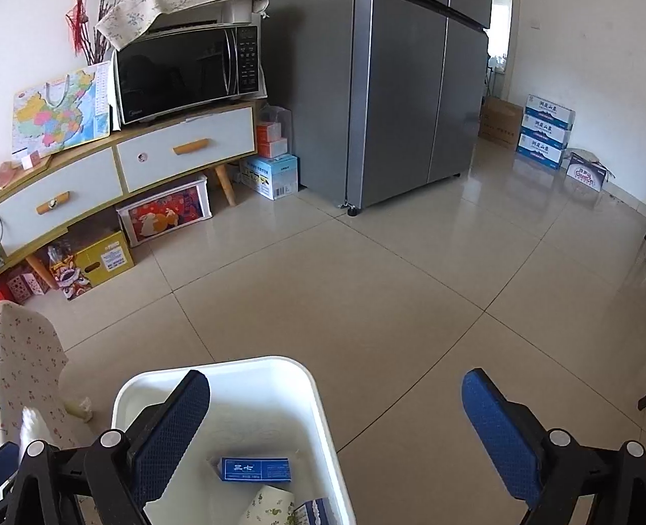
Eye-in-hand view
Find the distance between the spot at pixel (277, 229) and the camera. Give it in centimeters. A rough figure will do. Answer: 103 cm
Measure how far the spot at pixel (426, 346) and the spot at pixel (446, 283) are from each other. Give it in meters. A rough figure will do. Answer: 0.24 m
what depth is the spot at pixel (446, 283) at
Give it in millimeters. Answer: 813 mm
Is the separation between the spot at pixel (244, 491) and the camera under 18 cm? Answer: no
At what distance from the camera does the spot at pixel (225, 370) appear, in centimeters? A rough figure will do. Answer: 30 cm
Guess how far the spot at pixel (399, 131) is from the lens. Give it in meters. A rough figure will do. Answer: 0.98 m
